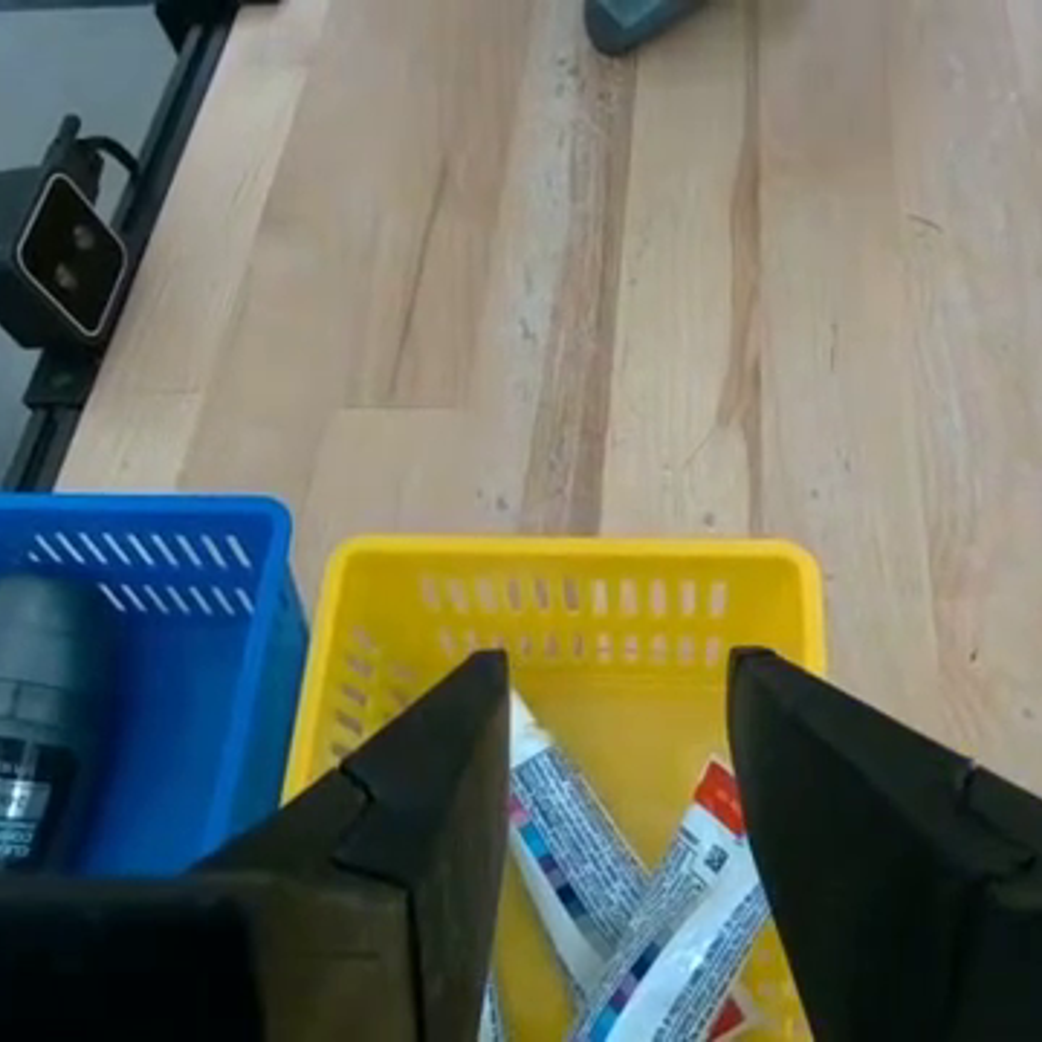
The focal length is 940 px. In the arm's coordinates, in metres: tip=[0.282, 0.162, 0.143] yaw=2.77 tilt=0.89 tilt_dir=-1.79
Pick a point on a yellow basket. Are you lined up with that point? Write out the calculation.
Yellow basket: at (615, 617)
Spot straight below the gripper: (668, 862)
Offset right in the picture ~ -0.009 m
Offset up in the picture ~ 0.058 m
Picture right, in the arm's axes = (cos(yaw), sin(yaw)) = (cos(2.77), sin(2.77)) = (-0.932, 0.363)
Picture up, in the arm's axes = (-sin(yaw), cos(yaw)) = (-0.363, -0.932)
Move = offset right * picture right + offset up * picture up = -0.009 * (-0.932, 0.363) + 0.058 * (-0.363, -0.932) = (-0.013, -0.057) m
Goal = tip + move = (0.282, 0.162) + (-0.013, -0.057) = (0.269, 0.105) m
Distance to move = sqrt((-0.013)**2 + (-0.057)**2) = 0.058 m
Lined up (within 0.02 m)? 0.058 >= 0.02, so no
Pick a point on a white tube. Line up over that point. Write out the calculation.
White tube: at (667, 985)
Spot straight below the gripper: (668, 862)
Offset right in the picture ~ -0.001 m
Offset up in the picture ~ -0.024 m
Picture right, in the arm's axes = (cos(yaw), sin(yaw)) = (cos(2.77), sin(2.77)) = (-0.932, 0.363)
Picture up, in the arm's axes = (-sin(yaw), cos(yaw)) = (-0.363, -0.932)
Move = offset right * picture right + offset up * picture up = -0.001 * (-0.932, 0.363) + (-0.024) * (-0.363, -0.932) = (0.010, 0.022) m
Goal = tip + move = (0.282, 0.162) + (0.010, 0.022) = (0.292, 0.184) m
Distance to move = sqrt(0.010**2 + 0.022**2) = 0.024 m
Lined up before the move (within 0.02 m)? 0.024 >= 0.02, so no
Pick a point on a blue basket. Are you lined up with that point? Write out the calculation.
Blue basket: at (183, 554)
Spot straight below the gripper: (668, 862)
Offset right in the picture ~ -0.121 m
Offset up in the picture ~ 0.079 m
Picture right, in the arm's axes = (cos(yaw), sin(yaw)) = (cos(2.77), sin(2.77)) = (-0.932, 0.363)
Picture up, in the arm's axes = (-sin(yaw), cos(yaw)) = (-0.363, -0.932)
Move = offset right * picture right + offset up * picture up = -0.121 * (-0.932, 0.363) + 0.079 * (-0.363, -0.932) = (0.084, -0.118) m
Goal = tip + move = (0.282, 0.162) + (0.084, -0.118) = (0.366, 0.044) m
Distance to move = sqrt(0.084**2 + (-0.118)**2) = 0.145 m
Lined up (within 0.02 m)? 0.145 >= 0.02, so no
